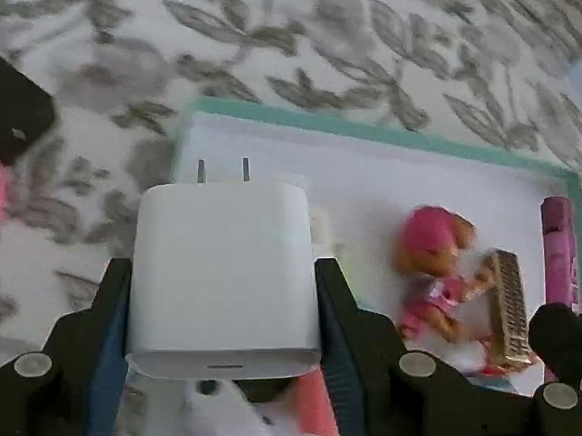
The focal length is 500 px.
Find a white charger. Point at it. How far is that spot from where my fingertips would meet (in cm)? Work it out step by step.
Where the fingertips would meet: pixel (217, 274), depth ≈ 13.1 cm
White charger: pixel (222, 266), depth ≈ 10.9 cm
Ahead = object depth - fingertip depth = 10.9 - 13.1 = -2.2 cm
Right of the fingertips ≈ 0.1 cm
Down from the fingertips ≈ -0.8 cm
Straight-line distance = √(ahead² + right² + down²) = √((-2.2)² + 0.1² + (-0.8)²) = 2.3 cm
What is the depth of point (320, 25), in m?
0.352
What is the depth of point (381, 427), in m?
0.069
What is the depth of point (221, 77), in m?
0.319
